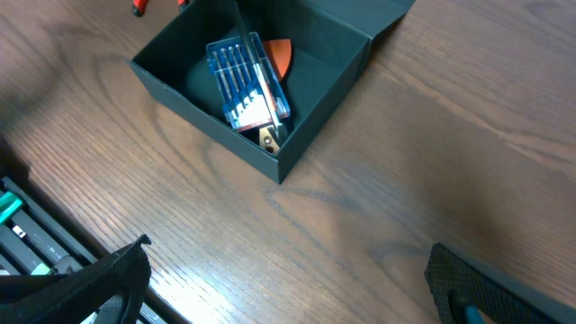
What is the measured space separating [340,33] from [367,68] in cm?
8.2

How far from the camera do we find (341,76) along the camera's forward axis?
0.309 m

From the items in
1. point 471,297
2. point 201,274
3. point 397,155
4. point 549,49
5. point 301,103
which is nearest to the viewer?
point 471,297

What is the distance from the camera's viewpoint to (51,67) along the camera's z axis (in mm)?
399

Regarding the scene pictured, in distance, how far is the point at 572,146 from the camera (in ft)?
1.195

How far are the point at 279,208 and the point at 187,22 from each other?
0.246m

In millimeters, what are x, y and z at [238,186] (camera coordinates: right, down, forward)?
(-55, 31, 343)

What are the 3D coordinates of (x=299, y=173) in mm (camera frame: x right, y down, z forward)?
(17, 15, 349)

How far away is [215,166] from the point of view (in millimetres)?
351

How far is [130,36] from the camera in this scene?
0.421 metres

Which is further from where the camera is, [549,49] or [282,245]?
[549,49]

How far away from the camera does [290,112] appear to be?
1.150 ft

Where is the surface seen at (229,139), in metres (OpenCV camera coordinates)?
(-0.061, -0.022, 0.317)

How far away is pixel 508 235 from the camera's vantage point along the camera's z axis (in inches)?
12.75

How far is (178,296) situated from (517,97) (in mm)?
489

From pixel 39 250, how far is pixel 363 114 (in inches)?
15.54

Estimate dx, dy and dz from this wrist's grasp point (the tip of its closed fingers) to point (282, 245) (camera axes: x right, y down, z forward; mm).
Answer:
(-3, 58, 224)

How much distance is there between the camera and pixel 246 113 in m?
0.345

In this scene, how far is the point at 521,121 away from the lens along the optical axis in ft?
1.236

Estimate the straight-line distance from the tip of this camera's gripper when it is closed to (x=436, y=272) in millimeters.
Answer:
48

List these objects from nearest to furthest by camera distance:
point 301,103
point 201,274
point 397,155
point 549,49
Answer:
point 201,274
point 397,155
point 301,103
point 549,49

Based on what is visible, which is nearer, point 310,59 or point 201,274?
point 201,274

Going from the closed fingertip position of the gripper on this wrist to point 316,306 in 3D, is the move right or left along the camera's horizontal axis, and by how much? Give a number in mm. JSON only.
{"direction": "right", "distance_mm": 32}

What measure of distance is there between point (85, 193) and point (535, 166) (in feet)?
1.771

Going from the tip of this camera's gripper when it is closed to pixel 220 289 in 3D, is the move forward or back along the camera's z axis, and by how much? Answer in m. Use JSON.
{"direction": "forward", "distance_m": 0.208}

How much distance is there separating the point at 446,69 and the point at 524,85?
4.16 inches

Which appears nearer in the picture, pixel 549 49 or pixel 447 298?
pixel 447 298
